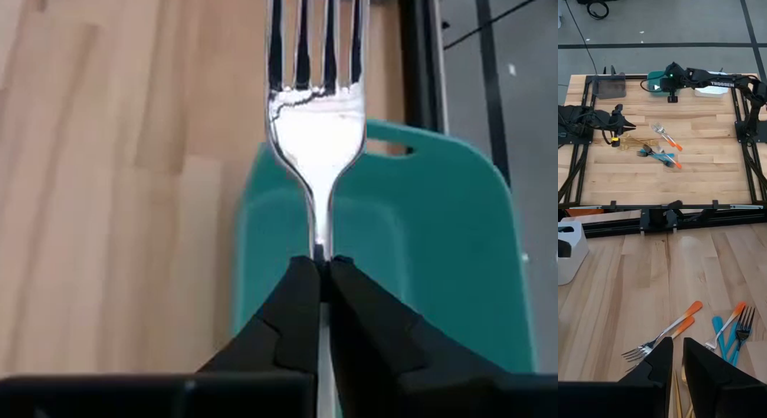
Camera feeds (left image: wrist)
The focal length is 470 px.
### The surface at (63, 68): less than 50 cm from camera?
Yes

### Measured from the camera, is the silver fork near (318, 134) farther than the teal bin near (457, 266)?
No

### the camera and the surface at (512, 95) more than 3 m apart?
No

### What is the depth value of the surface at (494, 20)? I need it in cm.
Looks like 163.2 cm.

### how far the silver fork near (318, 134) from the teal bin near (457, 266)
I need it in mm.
Looks like 186 mm.

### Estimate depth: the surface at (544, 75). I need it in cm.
Looks like 170.9 cm.

